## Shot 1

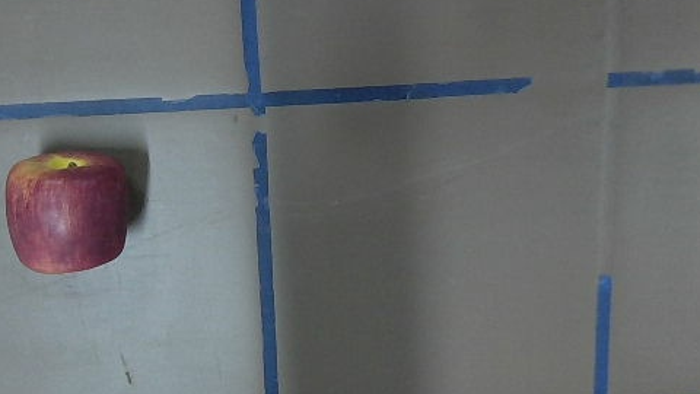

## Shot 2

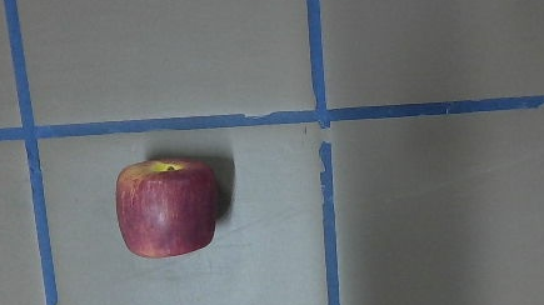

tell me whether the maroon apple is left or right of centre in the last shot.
left

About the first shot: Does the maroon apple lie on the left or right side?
left

